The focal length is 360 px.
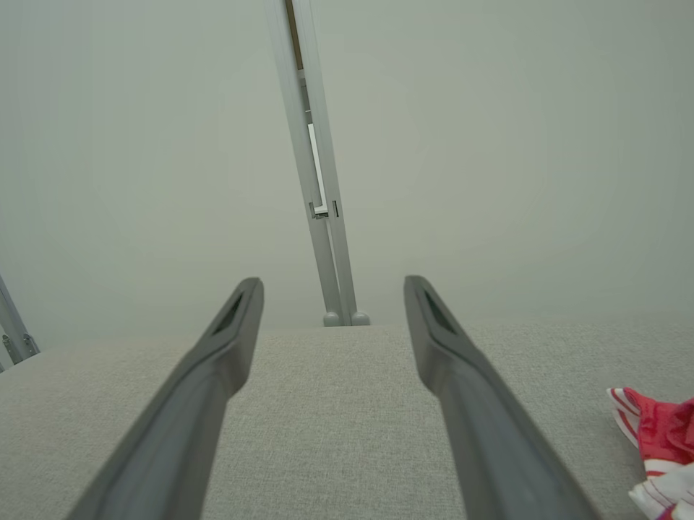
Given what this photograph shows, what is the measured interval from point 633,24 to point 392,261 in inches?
21.85

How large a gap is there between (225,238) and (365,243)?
32.9 cm

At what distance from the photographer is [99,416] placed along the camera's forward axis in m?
0.38

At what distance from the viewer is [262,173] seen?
756mm

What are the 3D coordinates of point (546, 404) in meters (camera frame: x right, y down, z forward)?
(0.174, 0.127, 0.322)

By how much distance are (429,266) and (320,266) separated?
0.24 metres

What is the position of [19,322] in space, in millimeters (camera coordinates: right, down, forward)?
(-1036, 199, 1032)

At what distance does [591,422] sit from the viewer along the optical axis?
299mm

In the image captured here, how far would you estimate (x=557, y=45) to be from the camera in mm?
596

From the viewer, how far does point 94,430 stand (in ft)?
1.18

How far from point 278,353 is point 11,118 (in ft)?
3.13

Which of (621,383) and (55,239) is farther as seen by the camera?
(55,239)

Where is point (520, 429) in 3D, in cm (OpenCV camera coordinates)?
(3.0, 3.0, 6.4)

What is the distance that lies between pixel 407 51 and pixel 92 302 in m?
1.02

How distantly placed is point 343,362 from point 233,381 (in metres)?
0.35

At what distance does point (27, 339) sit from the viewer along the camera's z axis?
105.0cm

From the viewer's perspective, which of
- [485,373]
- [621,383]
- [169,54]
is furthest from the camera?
[169,54]

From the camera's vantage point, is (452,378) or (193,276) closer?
(452,378)

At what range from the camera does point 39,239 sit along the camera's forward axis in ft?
3.01

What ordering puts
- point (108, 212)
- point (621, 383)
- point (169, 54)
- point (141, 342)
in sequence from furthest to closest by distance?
1. point (108, 212)
2. point (169, 54)
3. point (141, 342)
4. point (621, 383)

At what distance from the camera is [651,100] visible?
0.60 meters

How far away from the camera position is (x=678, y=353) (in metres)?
0.37

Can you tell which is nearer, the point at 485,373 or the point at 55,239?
the point at 485,373
